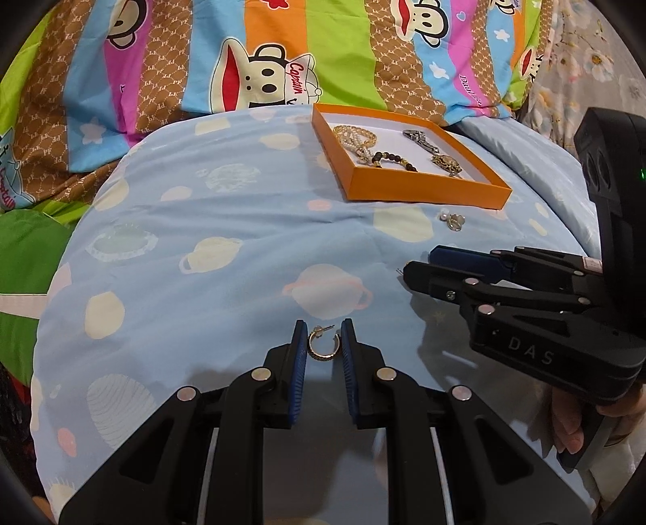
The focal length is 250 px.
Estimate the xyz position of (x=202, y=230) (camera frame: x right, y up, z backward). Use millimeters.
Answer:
(-87, 23, -163)

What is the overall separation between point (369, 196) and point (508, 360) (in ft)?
0.540

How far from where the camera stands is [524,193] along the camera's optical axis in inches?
11.89

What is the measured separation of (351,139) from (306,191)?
0.396 feet

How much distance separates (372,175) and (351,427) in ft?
0.564

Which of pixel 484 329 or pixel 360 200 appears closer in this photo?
pixel 484 329

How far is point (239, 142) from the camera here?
0.254 meters

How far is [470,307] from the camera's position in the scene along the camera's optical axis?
95 mm

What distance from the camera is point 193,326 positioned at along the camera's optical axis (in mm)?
119

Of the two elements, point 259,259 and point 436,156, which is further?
point 436,156

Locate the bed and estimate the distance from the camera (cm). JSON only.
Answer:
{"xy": [226, 226], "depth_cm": 16.8}

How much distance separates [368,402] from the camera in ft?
0.214

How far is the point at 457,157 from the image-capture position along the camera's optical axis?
1.001 feet

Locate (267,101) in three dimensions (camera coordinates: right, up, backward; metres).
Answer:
(-0.101, 0.289, -0.372)

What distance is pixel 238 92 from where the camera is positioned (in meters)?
0.360

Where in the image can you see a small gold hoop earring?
[322, 345]

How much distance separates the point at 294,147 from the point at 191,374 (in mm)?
244

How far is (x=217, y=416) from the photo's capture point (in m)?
0.059

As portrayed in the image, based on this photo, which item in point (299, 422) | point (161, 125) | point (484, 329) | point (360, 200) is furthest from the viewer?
point (161, 125)
